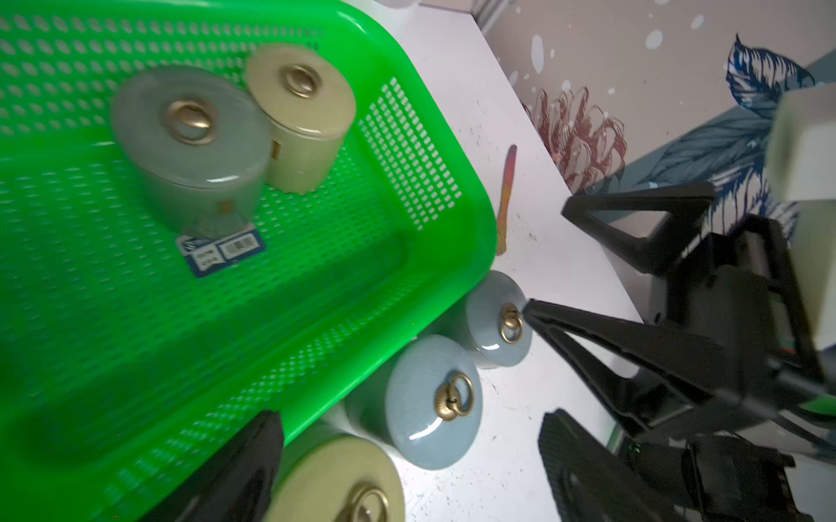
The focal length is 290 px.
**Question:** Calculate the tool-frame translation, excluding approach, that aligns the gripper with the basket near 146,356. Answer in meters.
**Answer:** To center the basket near 146,356 on the tool axis, the gripper moves 0.179m left and 0.057m down.

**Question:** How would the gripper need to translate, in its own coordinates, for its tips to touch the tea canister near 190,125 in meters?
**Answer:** Go 0.126m left, 0.074m up and 0.117m forward.

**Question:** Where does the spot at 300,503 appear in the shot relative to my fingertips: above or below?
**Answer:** In the shot, the spot at 300,503 is below the fingertips.

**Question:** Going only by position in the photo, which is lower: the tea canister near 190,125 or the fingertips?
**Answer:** In the photo, the fingertips appear lower than the tea canister near 190,125.

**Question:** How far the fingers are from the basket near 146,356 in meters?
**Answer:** Distance is 0.206m.

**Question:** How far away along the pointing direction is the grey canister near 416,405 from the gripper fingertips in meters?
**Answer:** Roughly 0.064m.

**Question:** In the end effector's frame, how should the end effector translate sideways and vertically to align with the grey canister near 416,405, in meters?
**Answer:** It's 0.002m right and 0.076m down in the gripper's frame.

